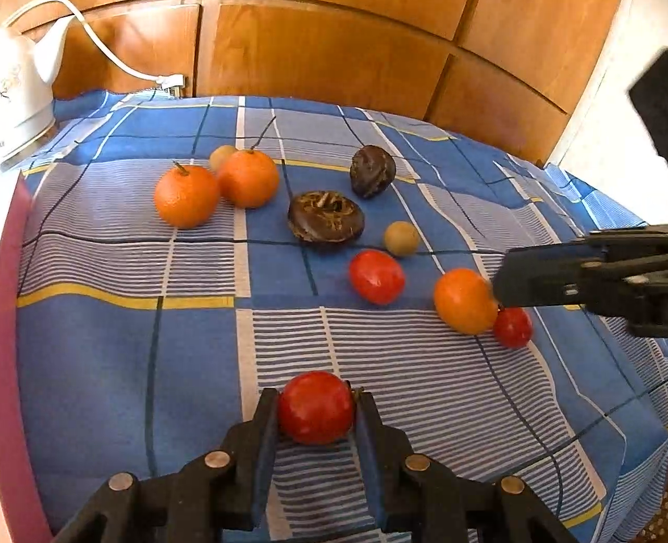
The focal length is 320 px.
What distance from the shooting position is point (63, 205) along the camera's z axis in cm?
15.9

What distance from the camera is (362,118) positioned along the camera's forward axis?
0.41 m

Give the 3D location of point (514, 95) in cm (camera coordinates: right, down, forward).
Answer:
(36.3, -36.9, 49.9)

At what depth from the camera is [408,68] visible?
44.0cm

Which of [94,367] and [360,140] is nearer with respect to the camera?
[94,367]

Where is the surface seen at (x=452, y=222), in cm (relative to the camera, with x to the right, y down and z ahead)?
(10.4, -4.5, 26.7)

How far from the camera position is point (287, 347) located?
0.448 feet

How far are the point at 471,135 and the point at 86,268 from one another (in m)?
0.65

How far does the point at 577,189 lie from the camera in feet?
1.74

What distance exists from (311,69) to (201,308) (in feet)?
1.40

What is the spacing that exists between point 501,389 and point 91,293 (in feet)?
0.71

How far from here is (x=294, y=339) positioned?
5.56 inches

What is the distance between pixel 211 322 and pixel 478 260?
197 mm

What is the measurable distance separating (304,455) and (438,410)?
0.219 feet

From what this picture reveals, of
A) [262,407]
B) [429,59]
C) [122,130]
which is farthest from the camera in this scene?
[429,59]

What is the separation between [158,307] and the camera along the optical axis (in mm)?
130

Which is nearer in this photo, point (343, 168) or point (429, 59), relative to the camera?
point (343, 168)

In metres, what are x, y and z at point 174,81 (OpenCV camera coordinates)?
(-0.208, -0.270, 0.342)

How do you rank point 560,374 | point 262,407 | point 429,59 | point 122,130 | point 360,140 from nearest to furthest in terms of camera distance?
1. point 262,407
2. point 560,374
3. point 122,130
4. point 360,140
5. point 429,59

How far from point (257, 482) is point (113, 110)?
0.44 meters

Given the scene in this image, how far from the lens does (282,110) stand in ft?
1.20

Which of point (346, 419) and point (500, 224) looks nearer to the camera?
point (346, 419)

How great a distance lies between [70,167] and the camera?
7.61 inches
